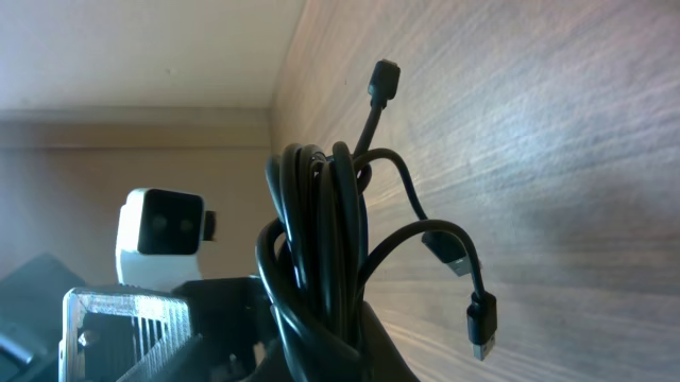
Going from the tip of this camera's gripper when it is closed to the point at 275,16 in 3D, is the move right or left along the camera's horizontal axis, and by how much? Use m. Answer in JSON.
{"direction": "left", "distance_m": 0.111}

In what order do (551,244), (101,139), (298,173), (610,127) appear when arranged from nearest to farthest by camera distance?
(298,173) → (610,127) → (551,244) → (101,139)

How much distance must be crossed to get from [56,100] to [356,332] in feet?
3.242

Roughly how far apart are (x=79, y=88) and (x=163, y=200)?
0.736 metres

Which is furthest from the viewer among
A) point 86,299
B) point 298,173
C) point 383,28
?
point 383,28

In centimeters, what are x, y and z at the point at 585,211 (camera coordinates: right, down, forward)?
(13.4, 1.2, 18.3)

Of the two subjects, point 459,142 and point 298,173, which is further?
point 459,142

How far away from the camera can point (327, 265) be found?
0.077m

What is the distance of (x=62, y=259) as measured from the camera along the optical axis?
773 mm

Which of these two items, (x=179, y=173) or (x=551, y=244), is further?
(x=179, y=173)

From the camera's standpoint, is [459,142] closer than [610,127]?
No

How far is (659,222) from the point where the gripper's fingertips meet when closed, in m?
0.158

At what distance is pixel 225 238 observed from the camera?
2.877 feet

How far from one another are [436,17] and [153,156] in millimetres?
803

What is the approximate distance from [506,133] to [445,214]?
0.294ft

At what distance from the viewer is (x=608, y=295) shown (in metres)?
0.176

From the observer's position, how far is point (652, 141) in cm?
15.3

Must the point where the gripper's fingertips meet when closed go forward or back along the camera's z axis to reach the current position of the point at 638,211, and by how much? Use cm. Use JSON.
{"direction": "forward", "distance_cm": 6.6}

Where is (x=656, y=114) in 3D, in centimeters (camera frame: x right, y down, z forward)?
(14.2, -3.4, 15.2)

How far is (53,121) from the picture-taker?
2.691 feet

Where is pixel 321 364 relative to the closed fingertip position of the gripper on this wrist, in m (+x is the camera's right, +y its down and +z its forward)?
(-0.003, -0.002, -0.030)

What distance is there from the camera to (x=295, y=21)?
2.131 ft

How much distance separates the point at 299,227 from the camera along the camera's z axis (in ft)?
0.263

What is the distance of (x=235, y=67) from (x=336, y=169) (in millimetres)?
757

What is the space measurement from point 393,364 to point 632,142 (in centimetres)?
17.3

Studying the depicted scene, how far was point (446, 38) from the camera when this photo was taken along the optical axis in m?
0.274

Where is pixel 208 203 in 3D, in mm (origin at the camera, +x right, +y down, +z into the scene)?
(-328, 34, 885)
